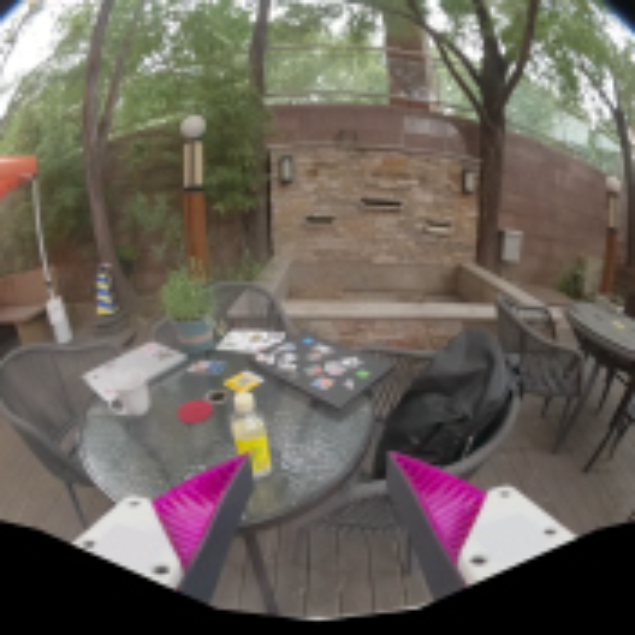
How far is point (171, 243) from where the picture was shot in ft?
8.981

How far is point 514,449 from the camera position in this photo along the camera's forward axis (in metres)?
1.305

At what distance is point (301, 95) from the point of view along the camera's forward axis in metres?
3.082

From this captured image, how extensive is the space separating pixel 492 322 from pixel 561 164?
3601mm

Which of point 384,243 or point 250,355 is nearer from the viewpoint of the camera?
point 250,355

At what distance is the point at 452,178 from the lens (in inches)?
133.48

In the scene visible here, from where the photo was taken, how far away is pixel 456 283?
12.665 feet

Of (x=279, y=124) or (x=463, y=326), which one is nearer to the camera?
(x=463, y=326)

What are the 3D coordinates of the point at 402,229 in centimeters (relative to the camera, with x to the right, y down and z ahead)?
(102.8, -108.6, 365.2)

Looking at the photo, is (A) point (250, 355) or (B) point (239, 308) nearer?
(A) point (250, 355)

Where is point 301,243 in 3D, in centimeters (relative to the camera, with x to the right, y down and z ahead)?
(-19.4, -88.7, 370.8)

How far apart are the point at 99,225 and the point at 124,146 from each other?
1.028 m

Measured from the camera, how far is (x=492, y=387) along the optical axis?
0.569 meters

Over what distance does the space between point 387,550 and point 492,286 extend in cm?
282.3

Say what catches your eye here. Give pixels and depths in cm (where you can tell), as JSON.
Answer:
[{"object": "yellow bottle", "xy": [250, 427], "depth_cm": 49.3}, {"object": "dark mat", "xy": [301, 369], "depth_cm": 85.3}, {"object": "round glass patio table", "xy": [319, 431]}, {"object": "stone wall", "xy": [377, 203], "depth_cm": 353.9}]

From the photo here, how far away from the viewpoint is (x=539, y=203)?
3523 millimetres

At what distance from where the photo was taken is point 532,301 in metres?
2.427

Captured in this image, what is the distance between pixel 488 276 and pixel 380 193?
62.38 inches
